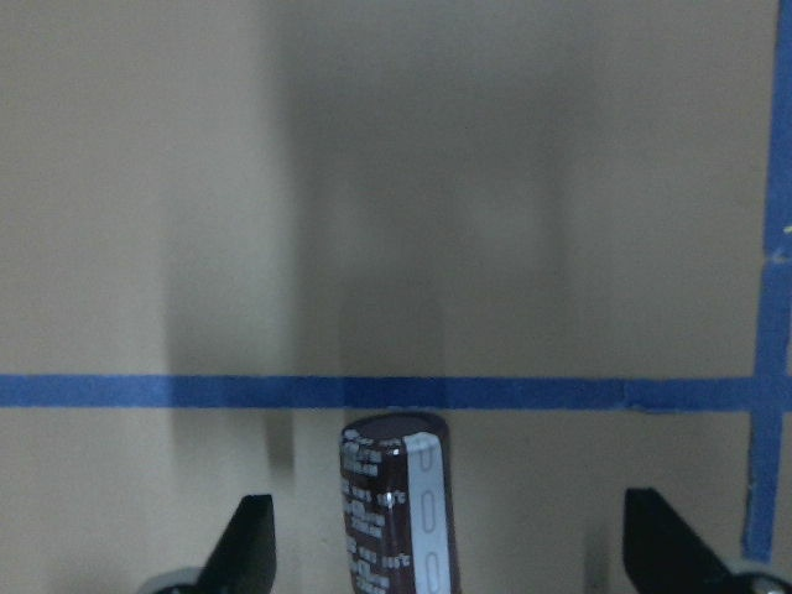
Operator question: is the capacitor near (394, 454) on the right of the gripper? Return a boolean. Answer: false
